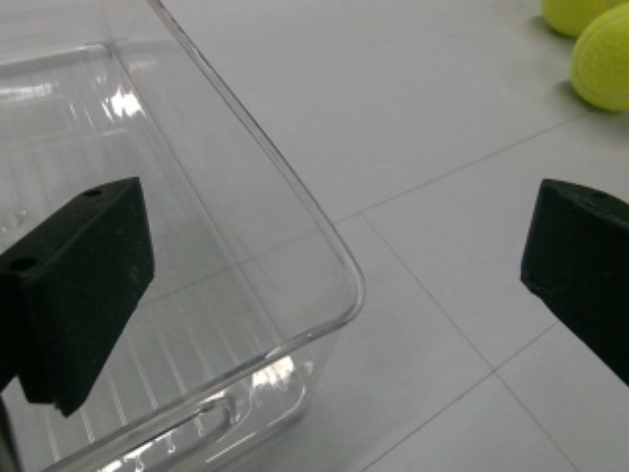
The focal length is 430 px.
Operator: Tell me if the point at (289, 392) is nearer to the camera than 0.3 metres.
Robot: yes
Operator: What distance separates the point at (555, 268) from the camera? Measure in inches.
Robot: 3.4 inches
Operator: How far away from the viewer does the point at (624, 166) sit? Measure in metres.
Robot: 0.265 metres
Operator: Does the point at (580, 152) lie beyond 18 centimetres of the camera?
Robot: yes
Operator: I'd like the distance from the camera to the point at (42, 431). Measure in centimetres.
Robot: 13.8 centimetres
